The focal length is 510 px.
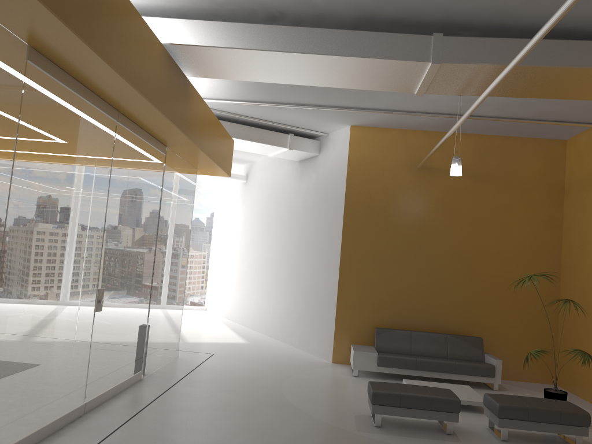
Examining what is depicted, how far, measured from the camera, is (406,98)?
806 centimetres

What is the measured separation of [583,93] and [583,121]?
276 centimetres

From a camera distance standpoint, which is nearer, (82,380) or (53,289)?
(53,289)

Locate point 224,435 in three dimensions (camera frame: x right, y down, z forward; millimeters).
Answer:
(-723, 2145, 5149)

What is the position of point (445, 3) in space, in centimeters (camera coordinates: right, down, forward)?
(150, -219, 514)

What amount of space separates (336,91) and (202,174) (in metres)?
3.09

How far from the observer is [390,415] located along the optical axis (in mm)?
5827

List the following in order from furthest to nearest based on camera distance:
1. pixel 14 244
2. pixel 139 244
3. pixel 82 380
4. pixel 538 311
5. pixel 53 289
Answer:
1. pixel 538 311
2. pixel 139 244
3. pixel 82 380
4. pixel 53 289
5. pixel 14 244

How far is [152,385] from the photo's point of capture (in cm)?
681

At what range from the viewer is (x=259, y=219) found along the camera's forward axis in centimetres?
1345

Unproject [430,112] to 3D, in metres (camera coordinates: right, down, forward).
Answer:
(2.27, -1.85, 8.64)

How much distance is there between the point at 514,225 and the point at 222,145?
554 centimetres

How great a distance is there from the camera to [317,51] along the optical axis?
550 cm

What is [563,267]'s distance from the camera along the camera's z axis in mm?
9316

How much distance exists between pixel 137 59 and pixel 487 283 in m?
7.32

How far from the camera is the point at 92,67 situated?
4.35m

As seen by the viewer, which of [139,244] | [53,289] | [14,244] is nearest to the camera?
[14,244]

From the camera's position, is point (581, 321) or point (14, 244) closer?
point (14, 244)

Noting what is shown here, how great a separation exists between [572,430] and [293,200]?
7.38m

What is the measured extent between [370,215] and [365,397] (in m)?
3.63

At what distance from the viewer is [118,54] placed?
442 cm

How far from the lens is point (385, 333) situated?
910 cm
